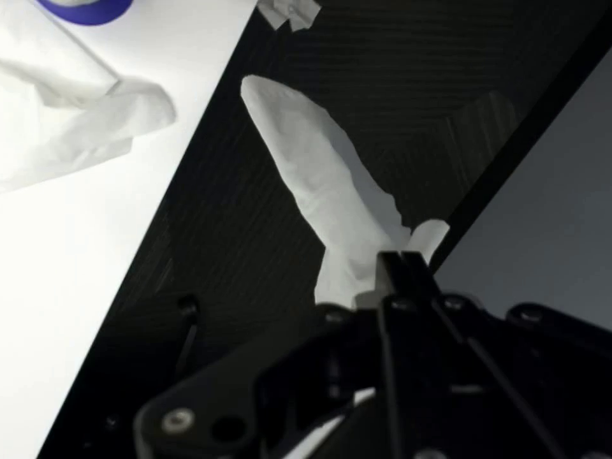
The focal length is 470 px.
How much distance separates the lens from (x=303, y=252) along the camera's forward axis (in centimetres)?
149.5

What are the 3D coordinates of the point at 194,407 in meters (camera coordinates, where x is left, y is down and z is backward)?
(0.021, 0.034, -0.089)

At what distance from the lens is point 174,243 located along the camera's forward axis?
134.8 cm

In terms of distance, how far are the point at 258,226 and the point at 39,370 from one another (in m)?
0.925

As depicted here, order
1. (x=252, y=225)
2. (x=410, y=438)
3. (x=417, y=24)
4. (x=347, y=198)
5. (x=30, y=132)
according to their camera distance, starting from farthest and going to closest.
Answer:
(x=252, y=225)
(x=417, y=24)
(x=30, y=132)
(x=347, y=198)
(x=410, y=438)

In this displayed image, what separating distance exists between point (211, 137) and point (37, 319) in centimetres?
82.7

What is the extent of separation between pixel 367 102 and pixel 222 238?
56.7 cm

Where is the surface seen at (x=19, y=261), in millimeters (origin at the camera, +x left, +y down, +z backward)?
(260, 29, -428)

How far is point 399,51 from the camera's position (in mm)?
1224

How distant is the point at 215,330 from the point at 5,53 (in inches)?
50.95

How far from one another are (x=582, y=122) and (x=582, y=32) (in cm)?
27.7

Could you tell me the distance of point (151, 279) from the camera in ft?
4.536

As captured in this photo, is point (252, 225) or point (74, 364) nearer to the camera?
point (74, 364)

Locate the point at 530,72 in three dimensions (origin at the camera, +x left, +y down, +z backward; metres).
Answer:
(-0.656, -0.459, -1.363)

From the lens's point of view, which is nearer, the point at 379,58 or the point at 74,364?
the point at 74,364

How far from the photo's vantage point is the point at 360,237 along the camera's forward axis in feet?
0.572

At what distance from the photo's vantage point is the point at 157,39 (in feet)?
1.207

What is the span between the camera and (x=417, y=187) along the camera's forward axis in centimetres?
147.0

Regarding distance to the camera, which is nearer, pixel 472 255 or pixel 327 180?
pixel 327 180

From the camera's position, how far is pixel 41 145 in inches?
14.75

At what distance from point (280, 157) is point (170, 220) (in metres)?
1.179

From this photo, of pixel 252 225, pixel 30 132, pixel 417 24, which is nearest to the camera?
pixel 30 132

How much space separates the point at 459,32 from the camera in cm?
124.1
